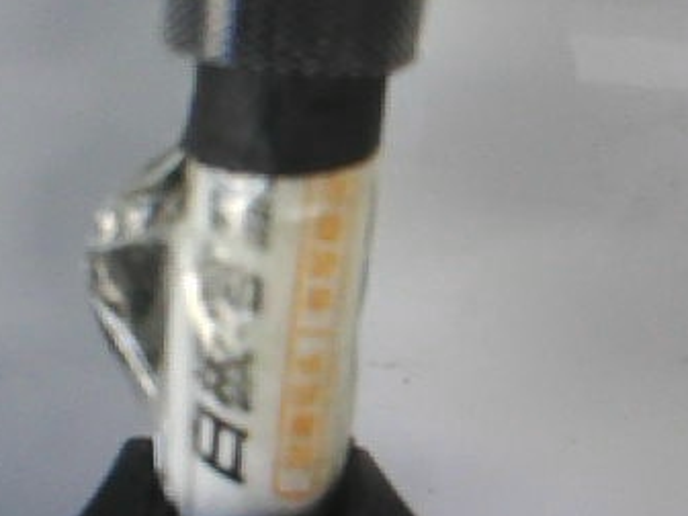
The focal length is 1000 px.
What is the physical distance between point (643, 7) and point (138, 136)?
0.059 metres

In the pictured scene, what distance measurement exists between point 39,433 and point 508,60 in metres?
0.098

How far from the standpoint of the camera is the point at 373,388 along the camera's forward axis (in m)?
0.159

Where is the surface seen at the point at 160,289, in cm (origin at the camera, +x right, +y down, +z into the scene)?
(-1.8, 0.3, 9.7)

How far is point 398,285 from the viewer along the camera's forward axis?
142mm

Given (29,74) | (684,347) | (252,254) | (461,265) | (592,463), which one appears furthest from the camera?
(592,463)

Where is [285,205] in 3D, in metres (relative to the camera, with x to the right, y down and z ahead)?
(-0.005, -0.004, 0.086)

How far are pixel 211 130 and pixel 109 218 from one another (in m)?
0.019

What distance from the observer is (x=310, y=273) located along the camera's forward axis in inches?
3.50

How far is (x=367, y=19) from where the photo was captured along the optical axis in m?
0.079

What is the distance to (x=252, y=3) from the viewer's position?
0.253 feet

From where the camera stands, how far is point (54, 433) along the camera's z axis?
6.46 inches

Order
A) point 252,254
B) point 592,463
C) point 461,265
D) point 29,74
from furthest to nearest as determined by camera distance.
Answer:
point 592,463
point 461,265
point 29,74
point 252,254

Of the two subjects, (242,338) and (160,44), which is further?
(160,44)

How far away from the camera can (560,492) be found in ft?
0.615

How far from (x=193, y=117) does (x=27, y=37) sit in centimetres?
3.7

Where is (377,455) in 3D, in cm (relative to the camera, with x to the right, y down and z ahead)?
(0.6, 3.4, 17.3)

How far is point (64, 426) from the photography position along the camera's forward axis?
163 mm

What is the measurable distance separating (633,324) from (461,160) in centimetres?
4.6

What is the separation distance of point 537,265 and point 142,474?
0.208 feet

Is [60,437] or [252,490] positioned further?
[60,437]

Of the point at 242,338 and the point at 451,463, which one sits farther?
the point at 451,463

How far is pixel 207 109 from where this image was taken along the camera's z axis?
0.084m
